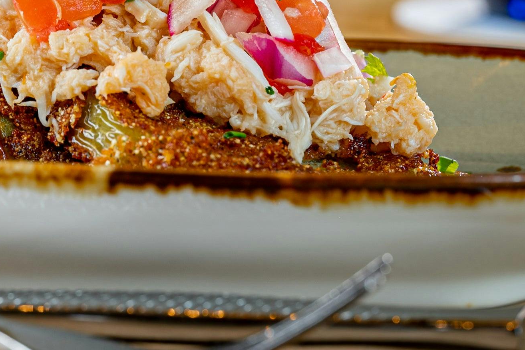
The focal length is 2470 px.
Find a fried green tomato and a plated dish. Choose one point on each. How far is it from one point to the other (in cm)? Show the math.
Fried green tomato: pixel (213, 144), depth: about 45.7 cm
Plated dish: pixel (20, 112), depth: about 47.4 cm
Gap in the image plane: about 3.6 cm
Depth gap = 47.4 - 45.7 = 1.7 cm
Straight-line distance = sqrt(gap in the image plane^2 + depth gap^2) = sqrt(3.6^2 + 1.7^2) = 4.0 cm
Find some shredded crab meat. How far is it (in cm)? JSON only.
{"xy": [55, 64], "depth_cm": 46.8}
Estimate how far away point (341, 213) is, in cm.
41.6
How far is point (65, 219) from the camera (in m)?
0.42
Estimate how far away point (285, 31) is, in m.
0.47
